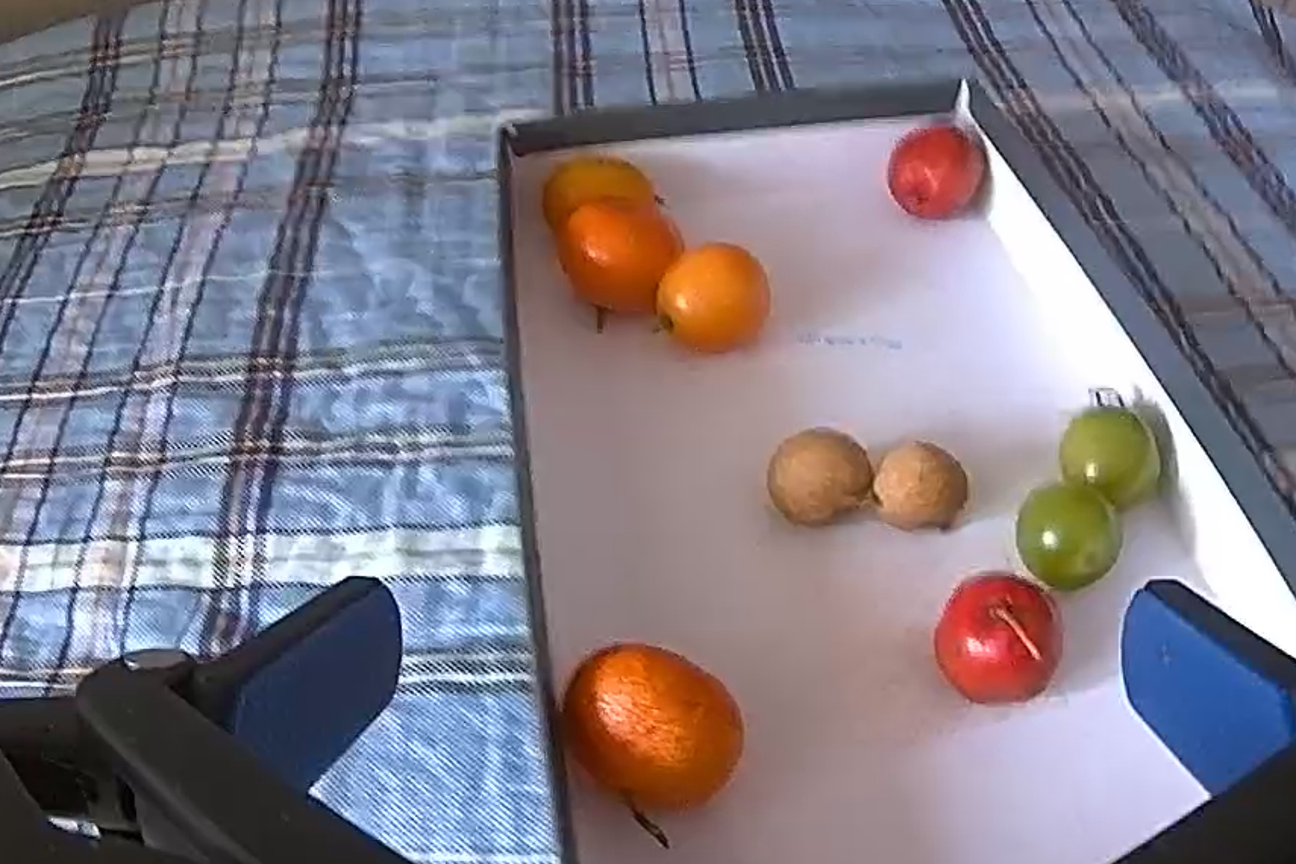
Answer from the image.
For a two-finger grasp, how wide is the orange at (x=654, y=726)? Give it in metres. 0.038 m
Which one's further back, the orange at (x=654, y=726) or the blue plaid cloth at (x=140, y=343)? the blue plaid cloth
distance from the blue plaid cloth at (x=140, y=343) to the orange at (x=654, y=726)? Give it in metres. 0.252 m
